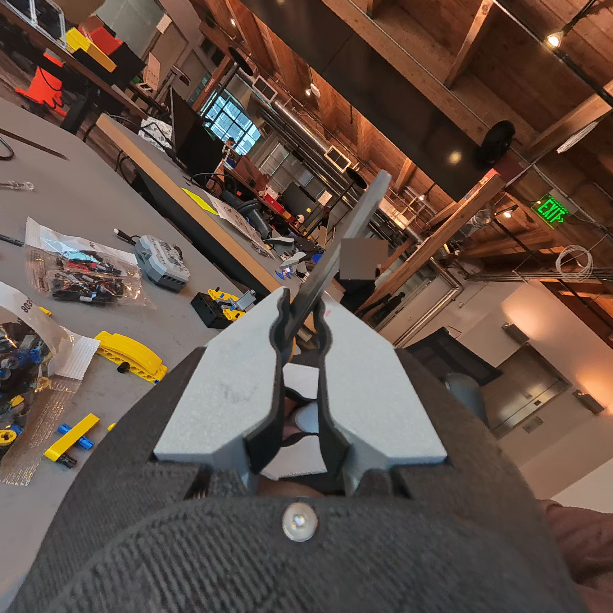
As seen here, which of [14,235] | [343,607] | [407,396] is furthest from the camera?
[14,235]

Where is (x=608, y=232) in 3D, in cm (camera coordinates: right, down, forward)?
(335.7, -79.2, 332.7)

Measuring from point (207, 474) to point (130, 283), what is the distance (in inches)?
14.29

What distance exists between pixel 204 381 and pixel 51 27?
7.722 ft

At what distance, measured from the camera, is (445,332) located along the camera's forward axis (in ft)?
4.50

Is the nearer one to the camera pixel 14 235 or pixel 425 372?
pixel 425 372

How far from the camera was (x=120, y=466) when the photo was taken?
0.06 m

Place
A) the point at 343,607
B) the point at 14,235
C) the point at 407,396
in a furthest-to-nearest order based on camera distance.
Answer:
the point at 14,235, the point at 407,396, the point at 343,607

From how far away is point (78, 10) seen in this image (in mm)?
1504

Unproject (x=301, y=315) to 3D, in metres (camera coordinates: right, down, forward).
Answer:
(-0.002, 0.005, 0.124)

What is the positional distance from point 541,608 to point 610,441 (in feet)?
20.32

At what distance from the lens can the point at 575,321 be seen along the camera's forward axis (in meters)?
4.69

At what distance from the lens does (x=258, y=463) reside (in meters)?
0.07

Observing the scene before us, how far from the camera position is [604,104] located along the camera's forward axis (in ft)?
7.94

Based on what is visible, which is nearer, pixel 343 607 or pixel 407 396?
pixel 343 607

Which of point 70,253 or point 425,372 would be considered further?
point 70,253

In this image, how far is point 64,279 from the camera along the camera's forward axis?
29.3 cm

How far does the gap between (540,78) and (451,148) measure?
90.4 centimetres

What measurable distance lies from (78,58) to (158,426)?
89.92 inches

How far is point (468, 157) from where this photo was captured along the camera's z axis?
360.5 centimetres

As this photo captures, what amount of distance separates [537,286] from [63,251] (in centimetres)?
610.7

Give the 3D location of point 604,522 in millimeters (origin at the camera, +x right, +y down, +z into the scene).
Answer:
(297, 217, 283)

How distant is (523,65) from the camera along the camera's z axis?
2982 mm
